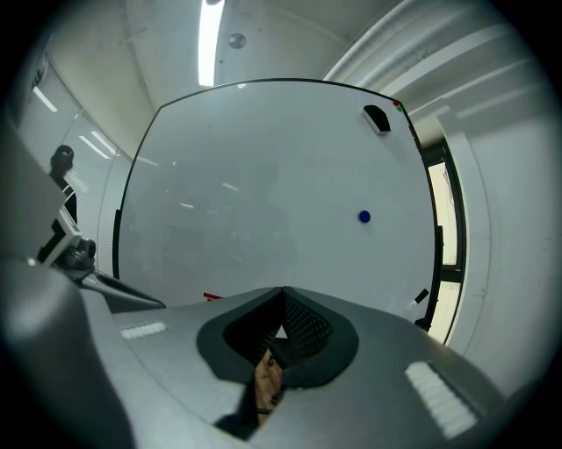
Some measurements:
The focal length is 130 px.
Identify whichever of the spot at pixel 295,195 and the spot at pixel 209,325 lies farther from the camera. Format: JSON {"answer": "spot at pixel 295,195"}
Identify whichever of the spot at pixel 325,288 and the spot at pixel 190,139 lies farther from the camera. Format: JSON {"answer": "spot at pixel 190,139"}
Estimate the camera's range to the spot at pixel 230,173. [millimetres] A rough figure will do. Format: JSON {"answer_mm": 334}
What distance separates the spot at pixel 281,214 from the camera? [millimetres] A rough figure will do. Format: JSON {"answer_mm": 315}
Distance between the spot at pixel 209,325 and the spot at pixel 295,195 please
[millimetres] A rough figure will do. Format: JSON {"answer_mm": 301}
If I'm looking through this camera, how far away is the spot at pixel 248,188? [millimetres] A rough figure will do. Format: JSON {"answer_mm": 326}
